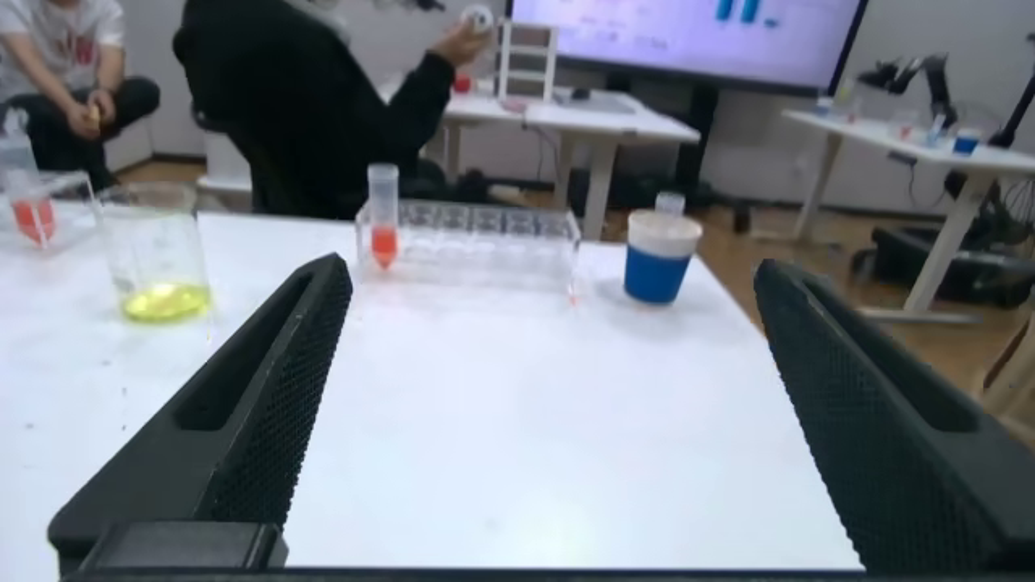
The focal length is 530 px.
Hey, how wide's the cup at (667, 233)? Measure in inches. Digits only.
2.5
